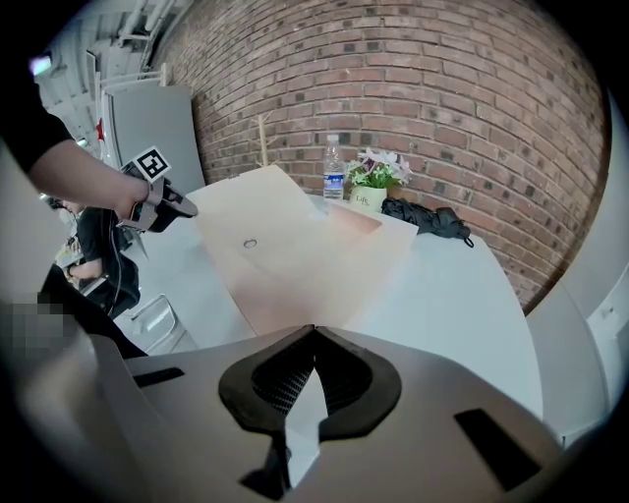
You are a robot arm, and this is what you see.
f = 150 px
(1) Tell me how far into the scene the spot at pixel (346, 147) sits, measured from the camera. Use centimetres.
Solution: about 46.9 cm
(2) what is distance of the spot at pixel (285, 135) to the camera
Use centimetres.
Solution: about 53.2 cm
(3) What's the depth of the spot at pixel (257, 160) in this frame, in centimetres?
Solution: about 66.4 cm
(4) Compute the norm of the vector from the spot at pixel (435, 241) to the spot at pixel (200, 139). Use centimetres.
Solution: about 143.3 cm
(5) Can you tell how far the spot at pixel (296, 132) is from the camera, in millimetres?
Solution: about 507 mm
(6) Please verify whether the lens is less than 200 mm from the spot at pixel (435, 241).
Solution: nope
